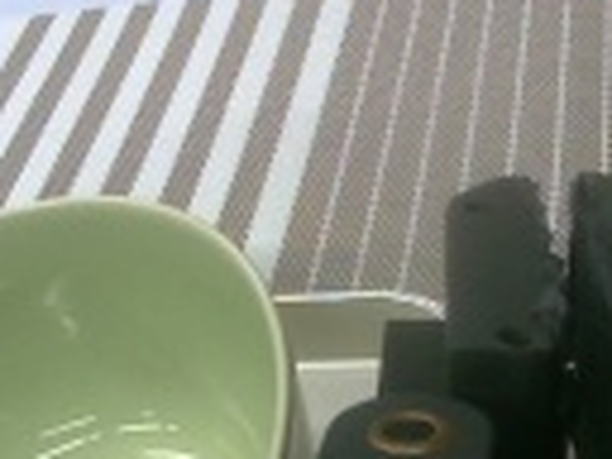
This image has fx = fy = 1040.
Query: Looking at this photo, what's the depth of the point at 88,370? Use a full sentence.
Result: The distance between the lens and the point at 88,370 is 0.243 metres.
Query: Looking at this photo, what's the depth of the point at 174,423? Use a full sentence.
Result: The distance between the lens and the point at 174,423 is 0.241 metres.
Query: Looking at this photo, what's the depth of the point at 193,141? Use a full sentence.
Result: The distance between the lens and the point at 193,141 is 0.336 metres.
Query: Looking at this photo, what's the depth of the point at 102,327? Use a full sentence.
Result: The distance between the lens and the point at 102,327 is 0.236 metres.
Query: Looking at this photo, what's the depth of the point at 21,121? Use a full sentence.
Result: The distance between the lens and the point at 21,121 is 0.374 metres.
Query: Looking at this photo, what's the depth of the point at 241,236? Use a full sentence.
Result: The distance between the lens and the point at 241,236 is 0.300 metres.
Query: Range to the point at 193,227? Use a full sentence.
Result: The distance from the camera to the point at 193,227 is 0.204 metres.
